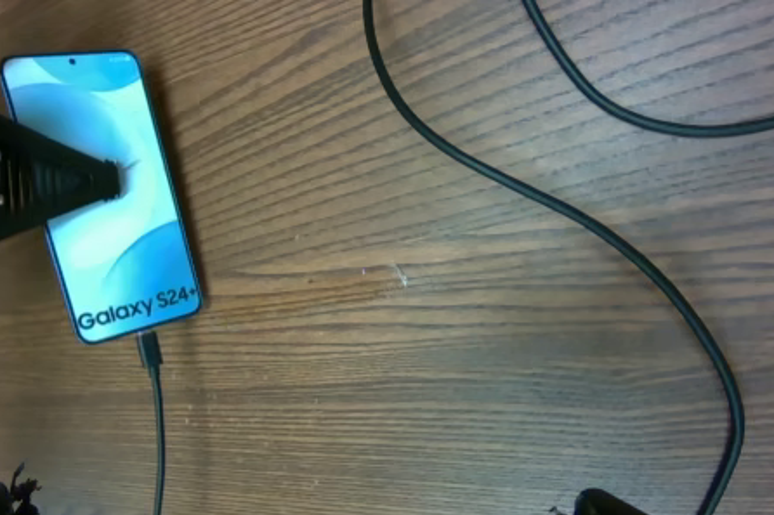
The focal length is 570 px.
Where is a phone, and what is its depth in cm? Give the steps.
Pixel: (77, 96)
Endpoints: (65, 54), (143, 329)
Size in the image = √((143 - 65)² + (329 - 54)²) = 286 px
Actual size ≈ 15.6 cm
Distance from the camera = focal length × actual size / size in the image = 570 × 15.6 / 286 = 31.1 cm
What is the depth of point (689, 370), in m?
0.244
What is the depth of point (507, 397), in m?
0.281
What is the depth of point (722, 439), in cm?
24.2
